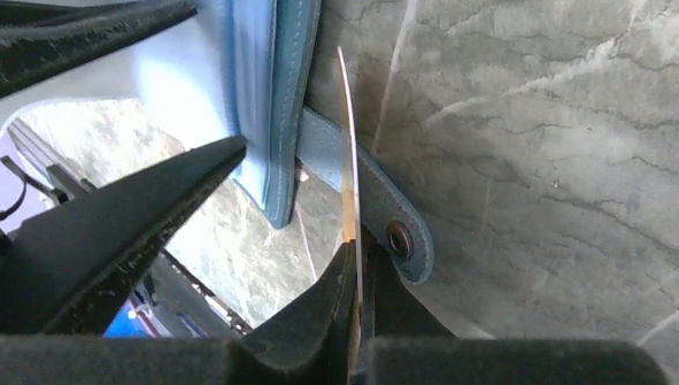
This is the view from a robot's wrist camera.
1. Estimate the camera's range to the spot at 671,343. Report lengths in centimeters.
9.0 centimetres or so.
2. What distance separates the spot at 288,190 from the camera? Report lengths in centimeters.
I'd say 16.9 centimetres.
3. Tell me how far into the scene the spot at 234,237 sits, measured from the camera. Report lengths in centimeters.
About 24.5 centimetres from the camera.
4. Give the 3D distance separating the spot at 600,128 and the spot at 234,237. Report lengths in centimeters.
roughly 19.1 centimetres
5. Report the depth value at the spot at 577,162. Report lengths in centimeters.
Estimated at 8.8 centimetres.
